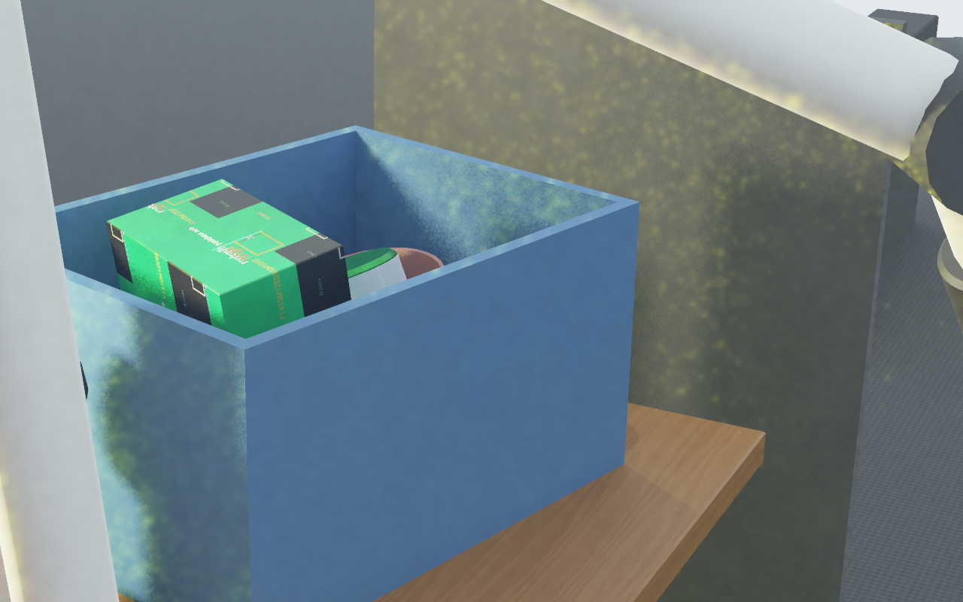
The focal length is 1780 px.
(1) Tell me the distance between the camera and the box at <227, 260>.
Solution: 1210mm
(2) From this vantage point, how far off is the surface at <293, 563>?
Solution: 1145mm
(3) Quick check: how far is the surface at <309, 471> from the box at <227, 260>?
Solution: 168mm
(4) does the surface at <294, 354> sit closer to the lens than the surface at <329, 78> does
(Y/N)
Solution: Y
